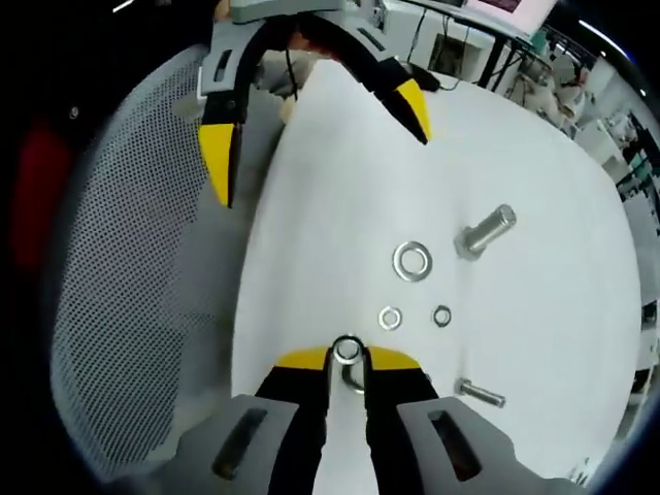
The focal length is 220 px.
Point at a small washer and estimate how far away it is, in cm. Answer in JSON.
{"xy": [414, 246], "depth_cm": 18.4}
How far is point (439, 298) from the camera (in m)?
0.170
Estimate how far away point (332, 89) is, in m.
0.271
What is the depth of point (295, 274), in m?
0.179
